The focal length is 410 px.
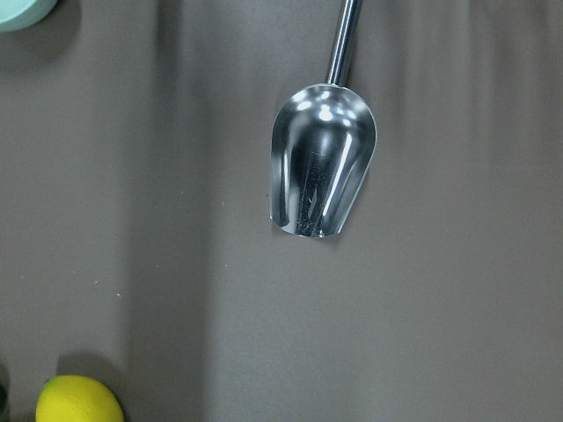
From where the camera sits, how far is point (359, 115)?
14.77 inches

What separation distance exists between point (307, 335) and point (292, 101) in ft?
0.770

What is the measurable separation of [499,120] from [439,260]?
0.155 meters

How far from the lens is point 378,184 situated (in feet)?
1.366

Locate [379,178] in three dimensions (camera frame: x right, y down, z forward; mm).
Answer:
(99, -31, 416)

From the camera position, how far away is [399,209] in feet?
1.366

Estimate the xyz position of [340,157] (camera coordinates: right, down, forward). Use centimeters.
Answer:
(5.6, -5.0, 38.9)

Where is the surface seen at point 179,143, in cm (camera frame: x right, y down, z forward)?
(-10.5, -6.7, 41.6)

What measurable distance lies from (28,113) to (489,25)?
478 mm

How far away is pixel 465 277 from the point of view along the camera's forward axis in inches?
16.44

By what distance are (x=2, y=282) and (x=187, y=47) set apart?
310mm

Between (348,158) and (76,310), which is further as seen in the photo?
(76,310)

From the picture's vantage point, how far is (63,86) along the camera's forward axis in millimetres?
415

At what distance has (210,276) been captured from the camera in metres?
0.419

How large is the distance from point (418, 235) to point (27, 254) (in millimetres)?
403

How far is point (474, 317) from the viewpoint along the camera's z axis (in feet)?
1.373

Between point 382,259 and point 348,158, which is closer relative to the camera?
point 348,158

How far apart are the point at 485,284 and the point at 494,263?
0.024 m

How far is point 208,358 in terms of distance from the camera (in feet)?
1.380

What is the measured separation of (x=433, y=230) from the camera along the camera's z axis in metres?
0.416
